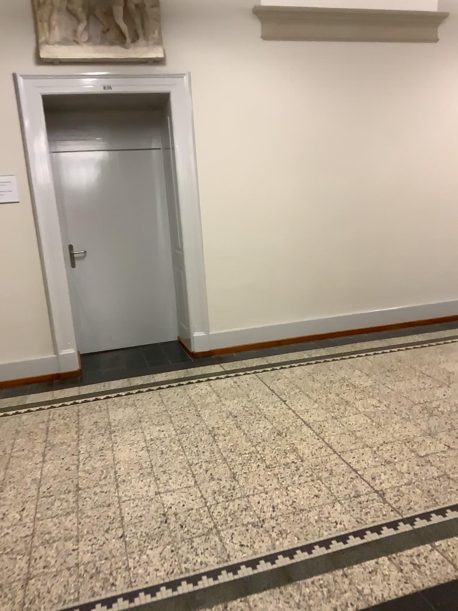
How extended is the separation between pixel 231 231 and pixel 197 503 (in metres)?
2.76

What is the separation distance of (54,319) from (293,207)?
2.40 metres

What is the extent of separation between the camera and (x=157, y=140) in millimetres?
4898

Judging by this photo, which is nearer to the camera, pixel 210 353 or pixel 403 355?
pixel 403 355

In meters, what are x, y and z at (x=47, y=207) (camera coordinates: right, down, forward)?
(-1.47, -0.74, 4.13)

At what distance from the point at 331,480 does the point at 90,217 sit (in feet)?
11.3

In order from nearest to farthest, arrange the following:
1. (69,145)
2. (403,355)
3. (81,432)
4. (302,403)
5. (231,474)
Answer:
(231,474) → (81,432) → (302,403) → (403,355) → (69,145)

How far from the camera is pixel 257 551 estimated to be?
6.92ft

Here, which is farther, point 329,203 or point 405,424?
point 329,203

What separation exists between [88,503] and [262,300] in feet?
9.05

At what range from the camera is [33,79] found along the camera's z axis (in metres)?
3.96

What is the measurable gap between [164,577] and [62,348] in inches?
108

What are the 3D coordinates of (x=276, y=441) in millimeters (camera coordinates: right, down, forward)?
(292, 856, 3039)

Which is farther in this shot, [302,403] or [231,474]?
[302,403]

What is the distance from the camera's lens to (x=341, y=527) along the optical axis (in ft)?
7.27

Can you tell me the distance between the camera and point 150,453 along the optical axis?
3.00m

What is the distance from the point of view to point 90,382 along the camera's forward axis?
4246 mm

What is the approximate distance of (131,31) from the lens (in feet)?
13.6

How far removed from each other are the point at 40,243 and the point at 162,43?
77.1 inches

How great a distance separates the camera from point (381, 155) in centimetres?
493

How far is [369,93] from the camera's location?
4816 mm

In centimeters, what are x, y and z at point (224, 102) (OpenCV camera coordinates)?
(-3, -173, 447)

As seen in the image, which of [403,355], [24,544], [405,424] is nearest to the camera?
[24,544]
